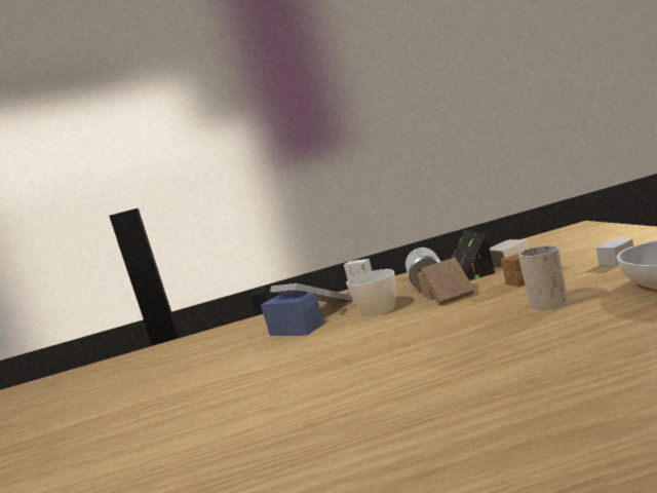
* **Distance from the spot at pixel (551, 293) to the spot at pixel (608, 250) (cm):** 21 centimeters
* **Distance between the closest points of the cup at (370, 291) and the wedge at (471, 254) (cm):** 15 centimeters
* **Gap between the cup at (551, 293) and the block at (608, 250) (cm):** 16 centimeters
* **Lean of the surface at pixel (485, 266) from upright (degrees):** 0°
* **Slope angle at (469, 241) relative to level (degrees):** 49°
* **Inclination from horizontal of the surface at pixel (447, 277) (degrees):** 50°
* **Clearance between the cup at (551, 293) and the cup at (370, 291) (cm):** 24 centimeters
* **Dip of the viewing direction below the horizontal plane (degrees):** 8°
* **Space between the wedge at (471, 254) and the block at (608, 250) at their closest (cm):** 19 centimeters
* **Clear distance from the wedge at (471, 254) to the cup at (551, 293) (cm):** 21 centimeters
